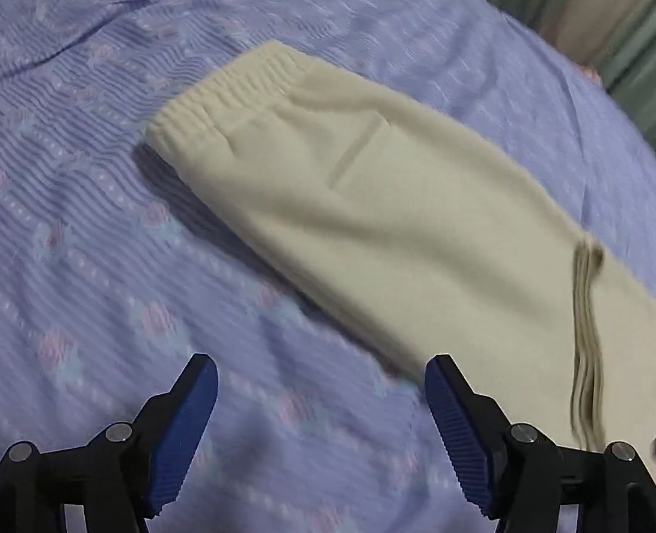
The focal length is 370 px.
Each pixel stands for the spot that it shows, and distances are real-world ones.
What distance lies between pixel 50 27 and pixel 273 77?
27.0 centimetres

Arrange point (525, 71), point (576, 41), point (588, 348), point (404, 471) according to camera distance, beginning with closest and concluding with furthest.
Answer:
point (404, 471), point (588, 348), point (525, 71), point (576, 41)

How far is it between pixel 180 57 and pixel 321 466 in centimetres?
31.7

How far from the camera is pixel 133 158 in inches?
8.25

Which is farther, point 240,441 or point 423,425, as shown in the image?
point 423,425

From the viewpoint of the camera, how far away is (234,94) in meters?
0.205

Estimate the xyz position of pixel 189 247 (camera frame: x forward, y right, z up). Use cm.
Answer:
(19.8, -7.8, 1.0)

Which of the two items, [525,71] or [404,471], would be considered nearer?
[404,471]

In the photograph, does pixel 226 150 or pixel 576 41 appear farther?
pixel 576 41

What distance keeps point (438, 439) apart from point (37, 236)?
267 mm

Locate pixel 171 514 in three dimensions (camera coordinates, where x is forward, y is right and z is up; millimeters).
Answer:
(134, -73, -117)

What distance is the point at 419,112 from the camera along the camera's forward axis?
26.9 centimetres

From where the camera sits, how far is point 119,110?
224mm

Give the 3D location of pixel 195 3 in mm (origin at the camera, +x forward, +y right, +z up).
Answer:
(286, -133, 266)

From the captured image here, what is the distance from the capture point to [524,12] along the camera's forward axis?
142.2cm

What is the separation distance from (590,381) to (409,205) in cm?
21.1

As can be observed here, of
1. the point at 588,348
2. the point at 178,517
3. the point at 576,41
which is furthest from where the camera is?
the point at 576,41

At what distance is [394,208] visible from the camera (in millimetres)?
228

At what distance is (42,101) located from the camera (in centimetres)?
20.9

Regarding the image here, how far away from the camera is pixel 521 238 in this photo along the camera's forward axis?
279 mm

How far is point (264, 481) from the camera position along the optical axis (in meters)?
0.157

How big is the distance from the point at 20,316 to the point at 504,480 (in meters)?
0.219

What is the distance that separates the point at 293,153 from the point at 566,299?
9.84 inches
